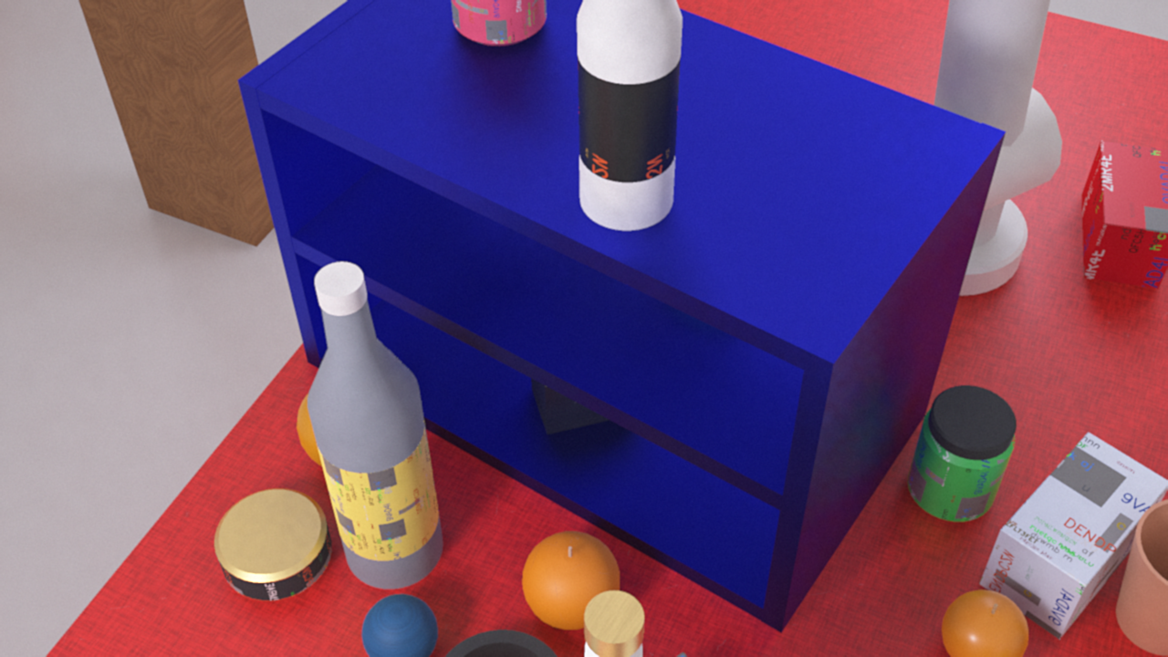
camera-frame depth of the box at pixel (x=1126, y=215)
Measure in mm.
1204 millimeters
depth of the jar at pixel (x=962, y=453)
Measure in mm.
1008 millimeters
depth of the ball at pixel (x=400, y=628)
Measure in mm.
955 millimeters
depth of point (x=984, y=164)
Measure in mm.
901 millimeters
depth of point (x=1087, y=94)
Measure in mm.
1430 millimeters
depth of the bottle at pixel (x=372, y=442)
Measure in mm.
901 millimeters
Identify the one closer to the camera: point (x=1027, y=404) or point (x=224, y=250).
point (x=1027, y=404)
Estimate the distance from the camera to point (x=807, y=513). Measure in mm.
898 millimeters
